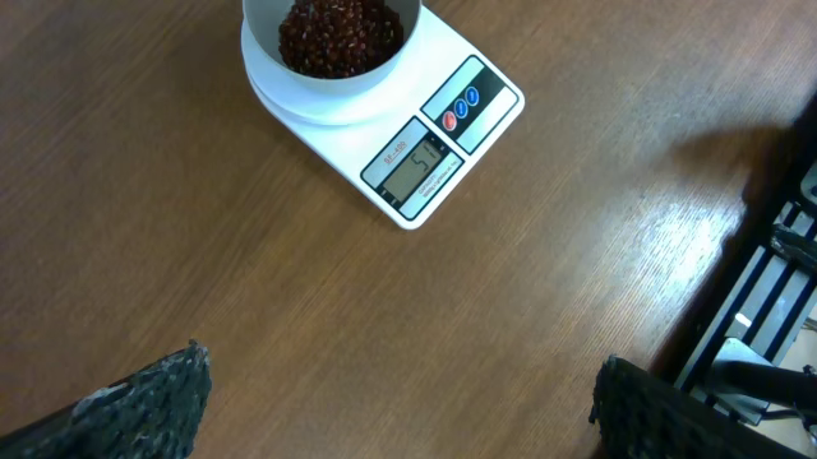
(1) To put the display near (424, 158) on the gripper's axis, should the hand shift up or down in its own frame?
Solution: Shift down.
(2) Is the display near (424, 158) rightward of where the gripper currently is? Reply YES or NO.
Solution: YES.
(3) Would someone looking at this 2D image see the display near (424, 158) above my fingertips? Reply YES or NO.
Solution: YES.
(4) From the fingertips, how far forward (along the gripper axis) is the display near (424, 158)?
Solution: About 25.3cm.
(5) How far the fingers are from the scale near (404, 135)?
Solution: I estimate 26.0cm.
